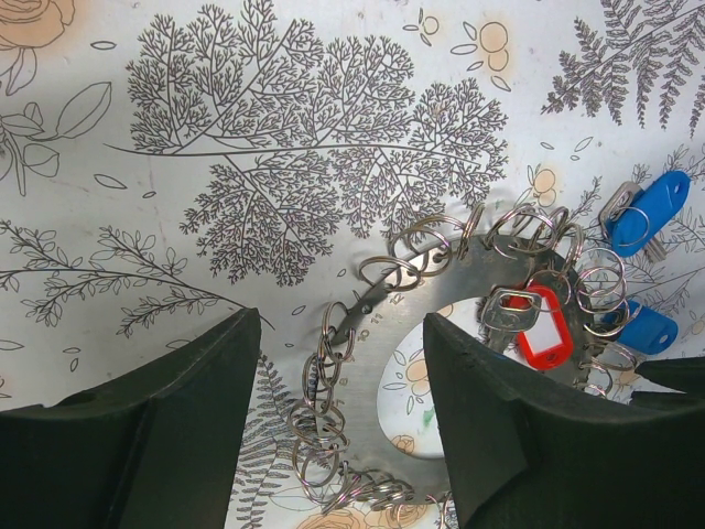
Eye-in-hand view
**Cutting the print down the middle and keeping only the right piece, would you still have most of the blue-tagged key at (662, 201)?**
Yes.

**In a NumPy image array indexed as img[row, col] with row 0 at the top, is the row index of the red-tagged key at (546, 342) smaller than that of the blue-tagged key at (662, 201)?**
No.

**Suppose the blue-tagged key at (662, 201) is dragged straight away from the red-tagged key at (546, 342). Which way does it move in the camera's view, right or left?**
Right.

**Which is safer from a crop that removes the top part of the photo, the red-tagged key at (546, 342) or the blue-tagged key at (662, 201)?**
The red-tagged key.

